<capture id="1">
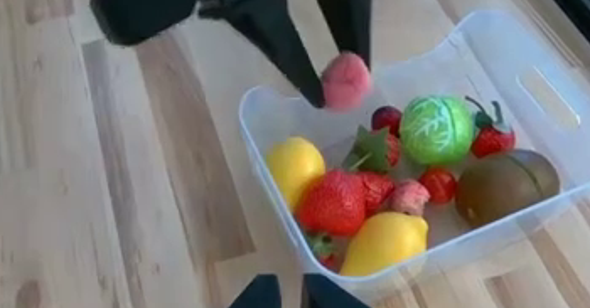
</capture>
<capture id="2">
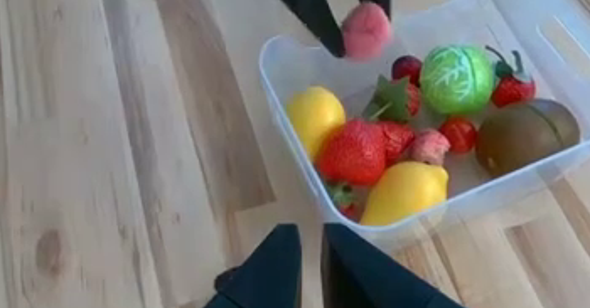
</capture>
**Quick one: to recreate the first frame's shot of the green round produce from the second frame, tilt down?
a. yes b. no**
b

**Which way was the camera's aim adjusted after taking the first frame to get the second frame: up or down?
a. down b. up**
a

